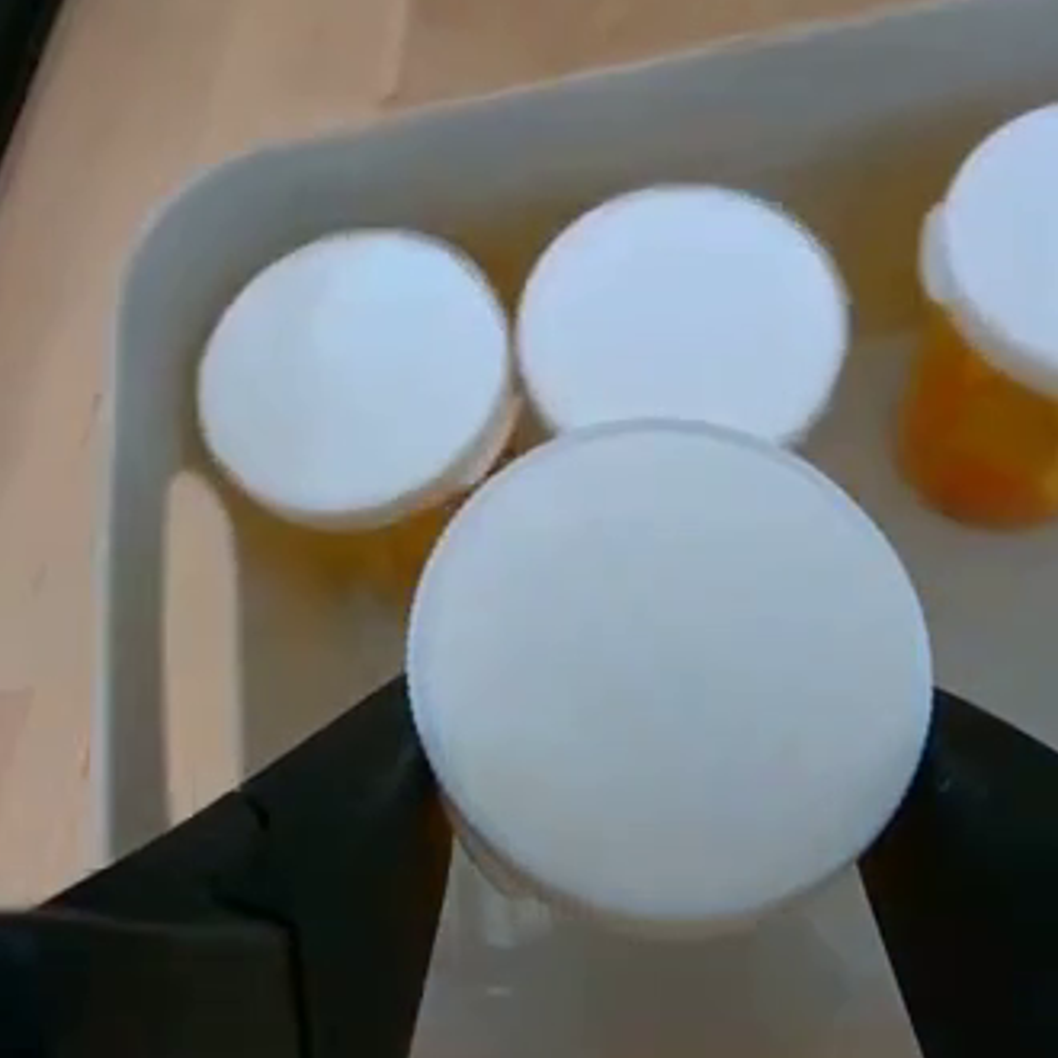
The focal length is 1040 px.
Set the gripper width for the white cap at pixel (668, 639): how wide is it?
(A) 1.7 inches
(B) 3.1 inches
(A) 1.7 inches
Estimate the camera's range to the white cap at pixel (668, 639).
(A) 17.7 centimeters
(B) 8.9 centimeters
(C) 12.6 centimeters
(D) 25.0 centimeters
(B) 8.9 centimeters
